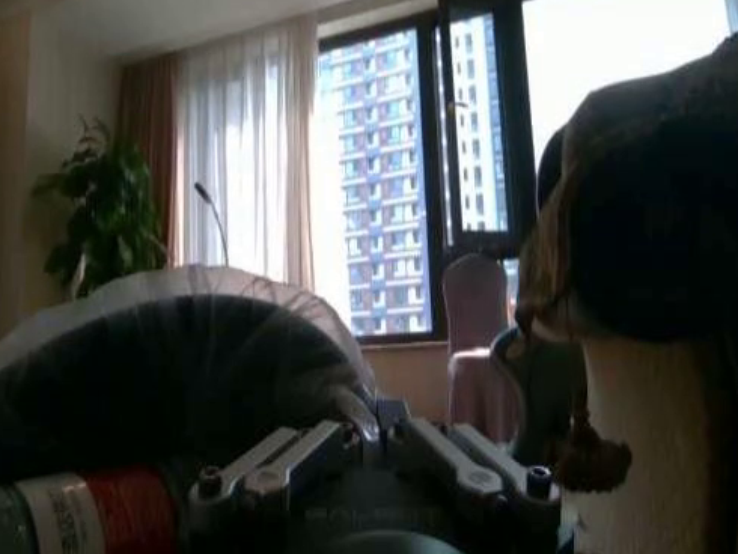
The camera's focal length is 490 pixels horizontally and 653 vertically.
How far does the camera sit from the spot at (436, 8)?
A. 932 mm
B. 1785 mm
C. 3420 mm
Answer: C.
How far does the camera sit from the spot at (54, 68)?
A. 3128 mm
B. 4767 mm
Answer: A.
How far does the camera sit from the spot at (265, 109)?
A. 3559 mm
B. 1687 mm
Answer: A.
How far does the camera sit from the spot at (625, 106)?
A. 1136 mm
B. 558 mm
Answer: A.
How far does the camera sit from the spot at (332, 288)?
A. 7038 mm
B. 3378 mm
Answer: B.
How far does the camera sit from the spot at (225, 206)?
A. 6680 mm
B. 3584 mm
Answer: B.
